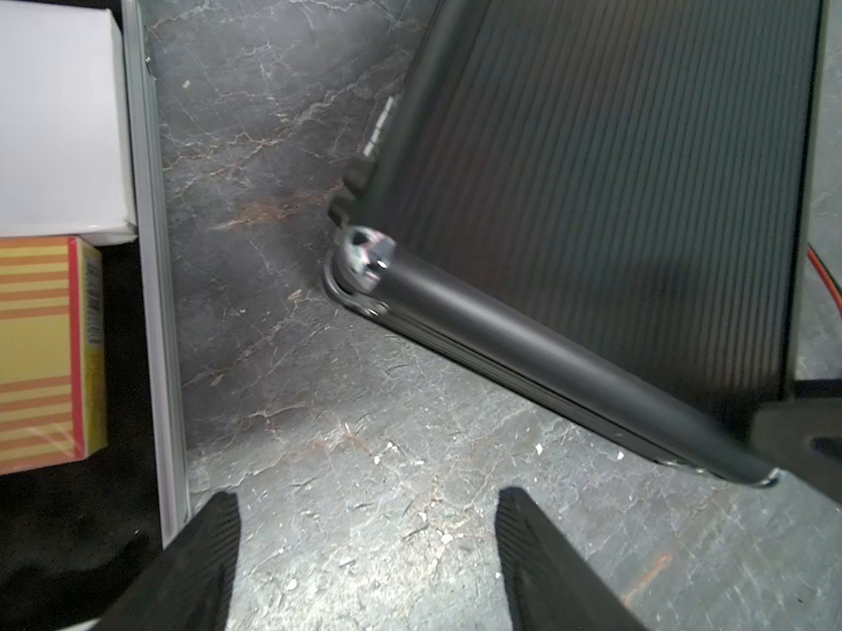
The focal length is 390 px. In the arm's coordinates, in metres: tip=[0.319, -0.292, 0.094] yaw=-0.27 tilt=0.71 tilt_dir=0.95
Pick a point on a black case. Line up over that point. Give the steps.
Black case: at (573, 223)
Spot straight below the gripper: (314, 453)
Gap right in the image ≈ 0.081 m
Gap up in the image ≈ 0.081 m
Image right, in the arm's axes = (cos(yaw), sin(yaw)) = (cos(-0.27), sin(-0.27)) = (0.964, -0.267)
Image up, in the arm's axes = (-sin(yaw), cos(yaw)) = (0.267, 0.964)
Move = gap right × image right + gap up × image up = 0.081 × (0.964, -0.267) + 0.081 × (0.267, 0.964) = (0.100, 0.056) m
New position = tip + move = (0.319, -0.292) + (0.100, 0.056) = (0.419, -0.236) m
Length of the move = √(0.100² + 0.056²) = 0.115 m
Lined up before moving (within 0.02 m)? 0.115 ≥ 0.02, so no
